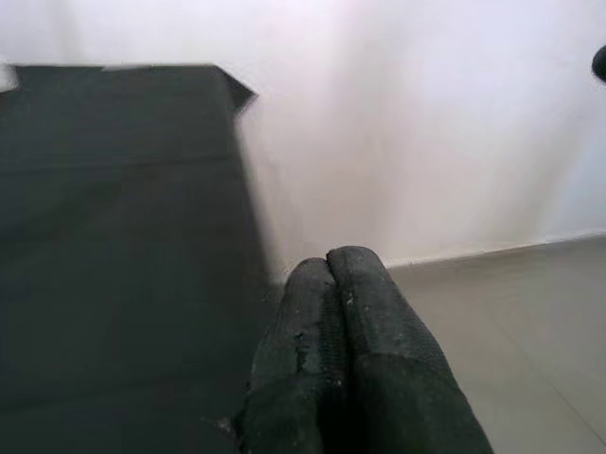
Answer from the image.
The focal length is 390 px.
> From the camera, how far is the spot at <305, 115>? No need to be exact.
807 millimeters
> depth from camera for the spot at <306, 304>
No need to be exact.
70 millimeters
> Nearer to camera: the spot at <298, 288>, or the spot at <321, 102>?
the spot at <298, 288>
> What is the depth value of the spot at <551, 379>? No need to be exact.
886 millimeters
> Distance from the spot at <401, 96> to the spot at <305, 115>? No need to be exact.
213 millimeters
